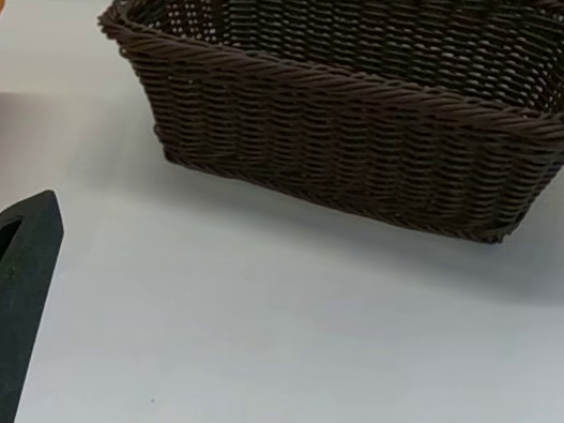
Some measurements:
Tell me by how much the spot at (x=302, y=147) is farther from the camera than the spot at (x=432, y=341). Report lengths in millimetres. Number only.
53
depth of the spot at (x=211, y=380)
Report lengths in millimetres. Number only.
321
Does the spot at (x=93, y=311) sit beyond the 200 millimeters mark from the camera? Yes or no?
Yes.
whats closer to the camera the spot at (x=249, y=160) or the spot at (x=54, y=351)
spot at (x=54, y=351)
is the camera less than 700 millimeters away from the spot at (x=528, y=24)
Yes or no?
Yes.
